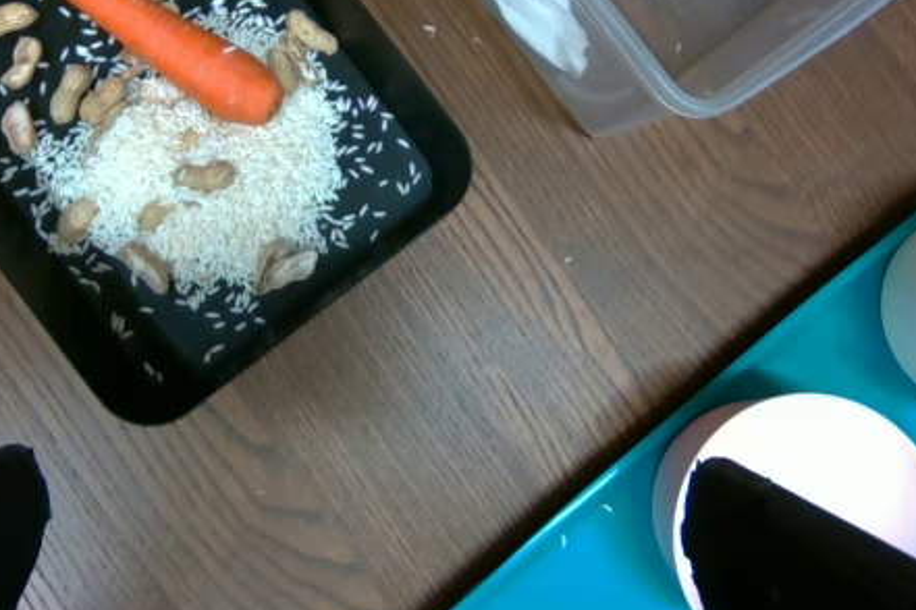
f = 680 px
The gripper tips — how far from the carrot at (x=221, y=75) (cm)? -> 22.7 cm
Determine the left-right offset of the black tray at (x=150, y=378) from the fingertips. (in cm) -> left: 9.8 cm
Would a 11 cm advance of the TCP along its approach vector fall short of the black tray? -> yep
